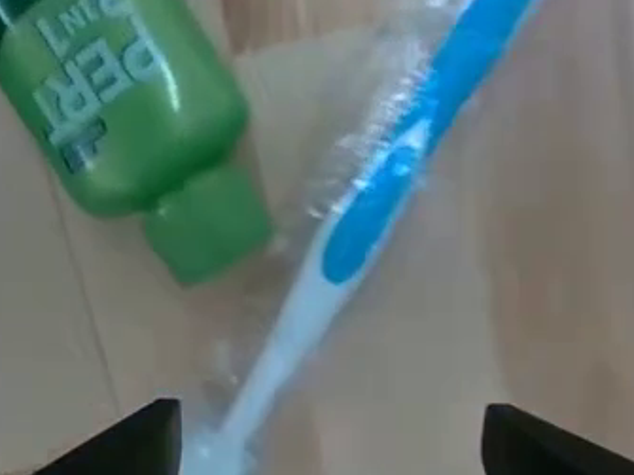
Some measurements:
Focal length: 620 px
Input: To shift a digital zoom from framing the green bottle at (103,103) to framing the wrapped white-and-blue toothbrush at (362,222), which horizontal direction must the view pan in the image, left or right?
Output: Right.
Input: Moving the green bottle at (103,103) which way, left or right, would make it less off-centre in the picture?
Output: Right.
